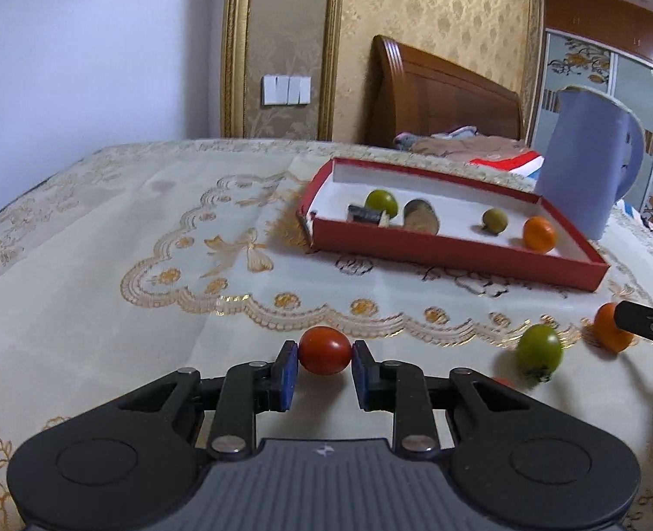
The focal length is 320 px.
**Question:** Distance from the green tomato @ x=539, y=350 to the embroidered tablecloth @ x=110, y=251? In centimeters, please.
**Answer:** about 35.5 cm

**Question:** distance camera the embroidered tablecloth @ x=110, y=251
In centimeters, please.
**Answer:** about 25.8 cm

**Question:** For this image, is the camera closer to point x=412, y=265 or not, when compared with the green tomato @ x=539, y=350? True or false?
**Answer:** false

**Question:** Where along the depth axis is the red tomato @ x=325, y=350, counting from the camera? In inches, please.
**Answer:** about 5.8 in

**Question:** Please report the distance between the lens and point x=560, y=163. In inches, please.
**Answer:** about 15.7 in

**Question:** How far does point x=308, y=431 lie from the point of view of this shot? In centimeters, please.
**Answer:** about 14.3 cm

